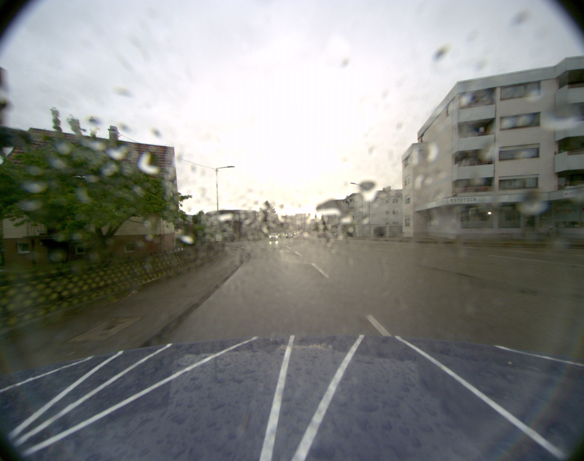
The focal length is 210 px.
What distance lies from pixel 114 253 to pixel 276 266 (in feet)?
36.5

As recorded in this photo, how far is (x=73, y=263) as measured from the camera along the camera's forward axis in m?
10.3

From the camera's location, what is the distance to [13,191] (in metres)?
7.95

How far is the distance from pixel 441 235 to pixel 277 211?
5702 cm

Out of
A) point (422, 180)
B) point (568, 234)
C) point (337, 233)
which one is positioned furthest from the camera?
point (337, 233)

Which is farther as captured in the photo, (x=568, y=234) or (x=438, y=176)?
(x=438, y=176)

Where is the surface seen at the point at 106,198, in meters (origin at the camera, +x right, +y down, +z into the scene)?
(-7.11, -1.29, 7.80)

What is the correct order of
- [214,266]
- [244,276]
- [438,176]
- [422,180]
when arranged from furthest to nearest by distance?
1. [422,180]
2. [438,176]
3. [214,266]
4. [244,276]

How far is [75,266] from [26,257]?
4.21m

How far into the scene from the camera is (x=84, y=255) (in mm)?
12542

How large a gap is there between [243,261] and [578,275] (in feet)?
40.6

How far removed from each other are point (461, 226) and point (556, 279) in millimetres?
17109

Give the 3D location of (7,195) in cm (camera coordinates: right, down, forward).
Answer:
(-1127, -146, 811)

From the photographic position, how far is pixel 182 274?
7.45 m

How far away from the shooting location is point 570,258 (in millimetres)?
9175

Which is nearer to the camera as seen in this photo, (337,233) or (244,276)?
(244,276)

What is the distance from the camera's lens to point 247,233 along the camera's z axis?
2341 inches

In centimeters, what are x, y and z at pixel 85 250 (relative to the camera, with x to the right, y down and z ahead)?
(-1188, 100, 1173)

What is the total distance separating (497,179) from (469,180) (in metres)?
2.23

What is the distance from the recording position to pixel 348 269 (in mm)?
8305

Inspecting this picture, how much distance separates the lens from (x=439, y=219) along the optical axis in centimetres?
2416

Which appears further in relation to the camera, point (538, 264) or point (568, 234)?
point (568, 234)

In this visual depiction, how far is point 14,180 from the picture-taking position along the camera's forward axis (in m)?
8.38
